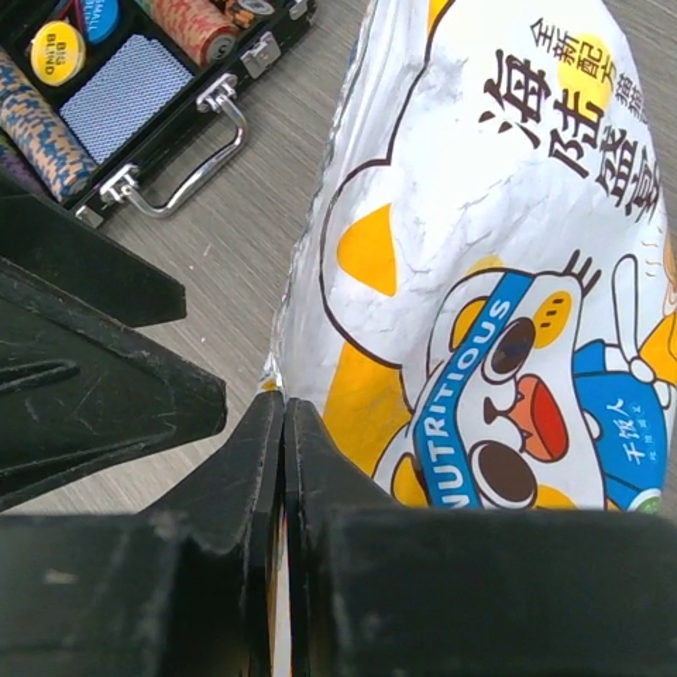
How far should you strafe to line up with the bag near (478, 332)? Answer in a sentence.
It comes to 64mm to the right.
Please report the distance between the lens and the bag near (478, 332). Tell me briefly.
Somewhere near 201mm.
